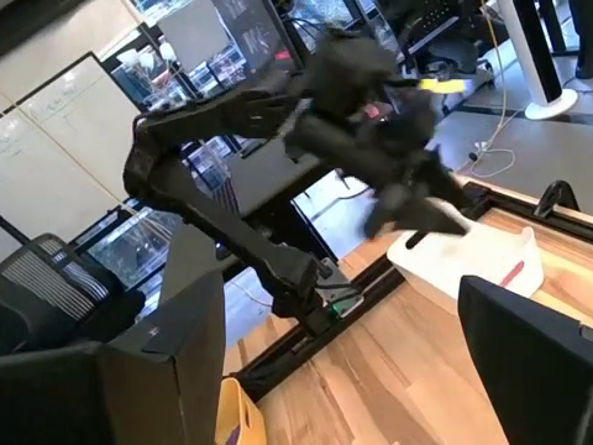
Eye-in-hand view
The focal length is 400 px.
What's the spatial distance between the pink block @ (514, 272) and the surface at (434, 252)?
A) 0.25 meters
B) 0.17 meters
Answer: B)
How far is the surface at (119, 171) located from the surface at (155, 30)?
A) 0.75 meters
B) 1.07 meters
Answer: B)
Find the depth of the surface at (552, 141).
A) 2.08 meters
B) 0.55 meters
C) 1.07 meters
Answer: A)
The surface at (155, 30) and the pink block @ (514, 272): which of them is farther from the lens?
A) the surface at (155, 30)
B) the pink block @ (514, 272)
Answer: A)
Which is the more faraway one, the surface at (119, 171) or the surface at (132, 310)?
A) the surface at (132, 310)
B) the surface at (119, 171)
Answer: B)
